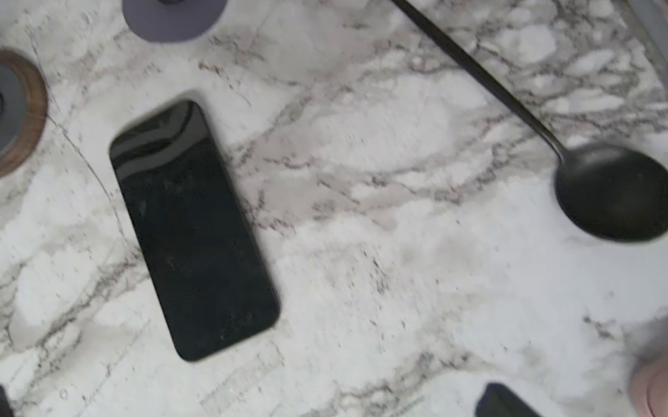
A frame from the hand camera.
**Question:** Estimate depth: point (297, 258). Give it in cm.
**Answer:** 30.0 centimetres

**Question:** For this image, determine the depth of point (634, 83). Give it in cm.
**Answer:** 29.8 centimetres

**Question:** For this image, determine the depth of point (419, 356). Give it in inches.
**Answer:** 11.6 inches

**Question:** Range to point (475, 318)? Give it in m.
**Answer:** 0.295 metres

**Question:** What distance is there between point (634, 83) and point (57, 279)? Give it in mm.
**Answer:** 369 millimetres

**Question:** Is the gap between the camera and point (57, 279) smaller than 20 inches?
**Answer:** Yes

